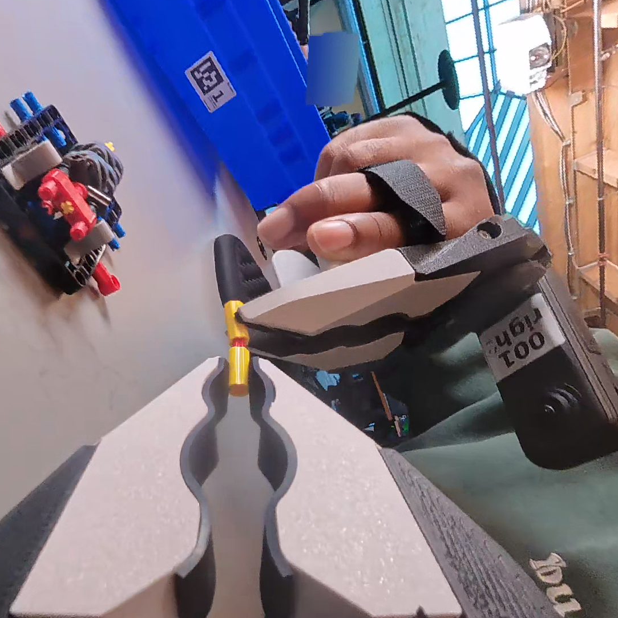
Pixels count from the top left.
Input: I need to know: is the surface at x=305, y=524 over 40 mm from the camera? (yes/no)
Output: Yes
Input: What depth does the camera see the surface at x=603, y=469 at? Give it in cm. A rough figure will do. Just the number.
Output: 31
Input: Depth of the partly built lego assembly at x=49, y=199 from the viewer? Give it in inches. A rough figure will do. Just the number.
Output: 6
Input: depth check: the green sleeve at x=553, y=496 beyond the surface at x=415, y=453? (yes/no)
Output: No
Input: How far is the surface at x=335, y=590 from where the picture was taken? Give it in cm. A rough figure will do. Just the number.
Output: 6
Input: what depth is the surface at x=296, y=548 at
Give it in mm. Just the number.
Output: 68
